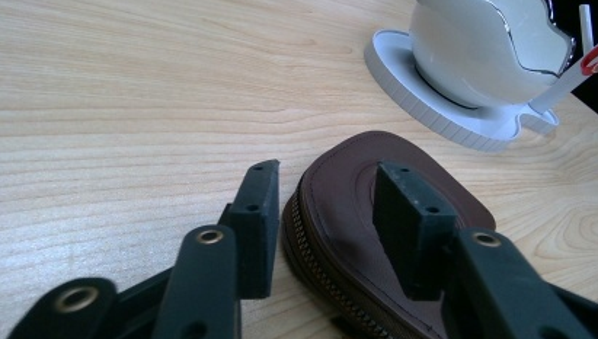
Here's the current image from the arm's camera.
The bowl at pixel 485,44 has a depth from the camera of 22.4 centimeters.
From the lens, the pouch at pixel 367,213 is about 12.7 centimeters away.
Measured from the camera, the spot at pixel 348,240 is 11.4 centimeters away.
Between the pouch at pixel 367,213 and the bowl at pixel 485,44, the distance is 17.8 centimeters.
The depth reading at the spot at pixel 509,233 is 21.1 centimeters.
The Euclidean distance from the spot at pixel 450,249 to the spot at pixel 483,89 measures 22.8 centimeters.
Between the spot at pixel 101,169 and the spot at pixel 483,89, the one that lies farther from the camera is the spot at pixel 483,89.
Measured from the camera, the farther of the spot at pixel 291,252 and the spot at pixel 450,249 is the spot at pixel 291,252.
